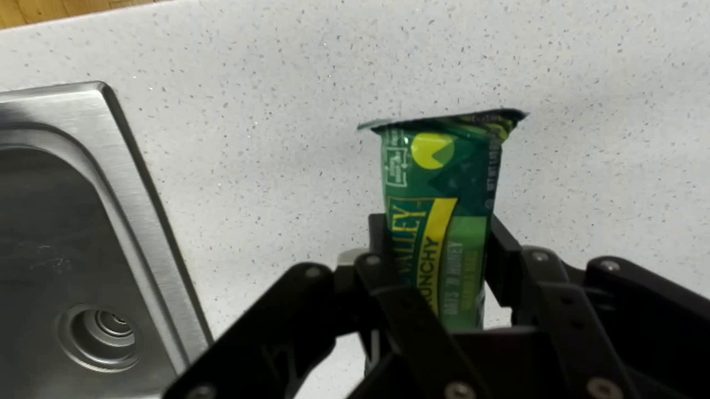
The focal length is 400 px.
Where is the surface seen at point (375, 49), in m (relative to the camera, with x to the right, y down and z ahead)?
(0.012, -0.101, 0.281)

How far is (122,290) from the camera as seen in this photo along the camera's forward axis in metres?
0.511

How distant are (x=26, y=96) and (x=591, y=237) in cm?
44.8

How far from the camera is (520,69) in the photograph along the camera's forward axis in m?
0.287

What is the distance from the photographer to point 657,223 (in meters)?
0.335

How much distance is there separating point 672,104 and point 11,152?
503 mm

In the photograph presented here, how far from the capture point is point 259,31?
0.276 m

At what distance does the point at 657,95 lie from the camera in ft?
0.966

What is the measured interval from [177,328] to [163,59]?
0.777ft

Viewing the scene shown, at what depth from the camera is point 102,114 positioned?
0.294m

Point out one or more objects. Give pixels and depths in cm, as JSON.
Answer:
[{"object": "steel double-basin sink", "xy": [146, 238], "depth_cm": 33.6}]

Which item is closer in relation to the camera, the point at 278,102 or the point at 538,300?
the point at 538,300

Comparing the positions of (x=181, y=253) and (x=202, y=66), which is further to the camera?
(x=181, y=253)

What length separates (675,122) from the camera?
30.2 centimetres

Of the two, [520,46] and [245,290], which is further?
[245,290]

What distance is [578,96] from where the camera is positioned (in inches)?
11.58

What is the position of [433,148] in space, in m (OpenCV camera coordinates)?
(0.025, -0.015, 0.134)

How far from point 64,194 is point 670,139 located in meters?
0.591
